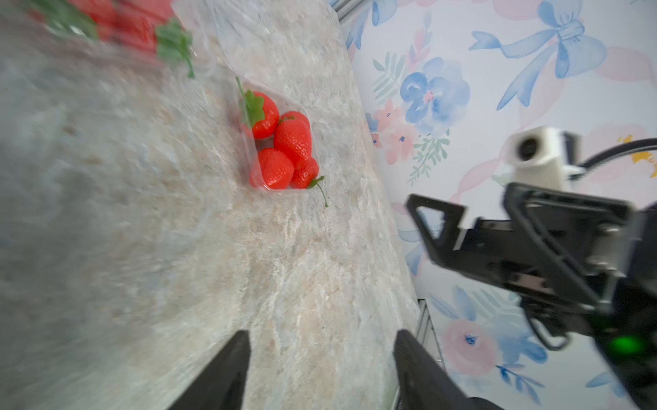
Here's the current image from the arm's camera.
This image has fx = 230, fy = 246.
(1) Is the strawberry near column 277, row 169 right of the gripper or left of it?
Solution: left
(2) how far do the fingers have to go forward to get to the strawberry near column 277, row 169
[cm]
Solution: 13.2 centimetres
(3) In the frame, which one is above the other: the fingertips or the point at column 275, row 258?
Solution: the point at column 275, row 258
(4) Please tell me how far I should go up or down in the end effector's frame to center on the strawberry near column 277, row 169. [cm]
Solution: 2.6 centimetres up
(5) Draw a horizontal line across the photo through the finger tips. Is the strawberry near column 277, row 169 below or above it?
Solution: above
